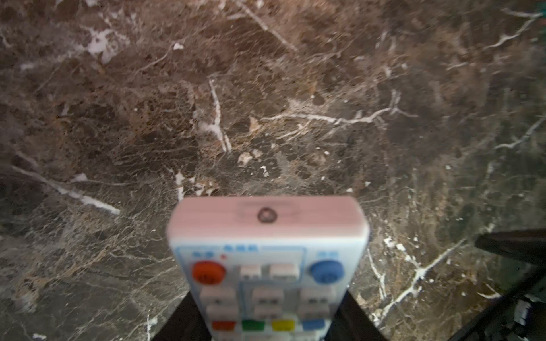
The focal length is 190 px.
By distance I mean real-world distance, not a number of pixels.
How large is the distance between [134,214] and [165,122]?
0.09 metres

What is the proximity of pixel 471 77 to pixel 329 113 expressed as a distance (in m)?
0.27

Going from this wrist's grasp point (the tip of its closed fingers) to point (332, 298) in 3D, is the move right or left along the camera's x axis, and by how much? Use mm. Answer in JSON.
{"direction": "right", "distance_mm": 20}

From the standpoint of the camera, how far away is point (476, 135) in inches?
12.02

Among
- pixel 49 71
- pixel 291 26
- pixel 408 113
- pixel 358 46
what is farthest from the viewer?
pixel 408 113

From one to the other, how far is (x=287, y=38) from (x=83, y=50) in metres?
0.20

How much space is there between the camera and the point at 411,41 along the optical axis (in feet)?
0.89

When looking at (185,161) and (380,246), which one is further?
(380,246)

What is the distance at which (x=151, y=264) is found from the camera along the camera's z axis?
0.18 m

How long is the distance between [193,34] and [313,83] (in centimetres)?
13.8

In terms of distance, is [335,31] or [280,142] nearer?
[280,142]

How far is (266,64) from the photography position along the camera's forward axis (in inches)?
8.36

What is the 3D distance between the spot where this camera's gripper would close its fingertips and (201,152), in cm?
13.5

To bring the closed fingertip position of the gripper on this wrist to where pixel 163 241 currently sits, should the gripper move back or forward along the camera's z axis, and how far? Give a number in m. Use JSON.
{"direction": "forward", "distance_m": 0.090}

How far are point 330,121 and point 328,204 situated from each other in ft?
0.67

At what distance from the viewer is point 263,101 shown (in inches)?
8.33

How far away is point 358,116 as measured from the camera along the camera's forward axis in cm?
24.5

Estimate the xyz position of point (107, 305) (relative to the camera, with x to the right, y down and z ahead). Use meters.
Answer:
(-0.143, 0.118, 0.171)

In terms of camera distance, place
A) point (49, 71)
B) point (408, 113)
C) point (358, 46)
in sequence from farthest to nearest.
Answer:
point (408, 113), point (358, 46), point (49, 71)

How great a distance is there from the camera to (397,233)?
0.26 meters

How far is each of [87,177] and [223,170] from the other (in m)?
0.12

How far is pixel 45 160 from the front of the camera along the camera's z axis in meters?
0.16

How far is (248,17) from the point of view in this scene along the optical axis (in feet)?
0.68

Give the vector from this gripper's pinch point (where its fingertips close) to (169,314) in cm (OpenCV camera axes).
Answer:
(-9.4, 8.4, 9.0)

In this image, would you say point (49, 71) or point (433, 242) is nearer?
point (49, 71)

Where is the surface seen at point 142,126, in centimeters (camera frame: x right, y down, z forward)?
(-11.7, -3.3, 18.0)

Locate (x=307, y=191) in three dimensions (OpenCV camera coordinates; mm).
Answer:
(47, 30, 225)
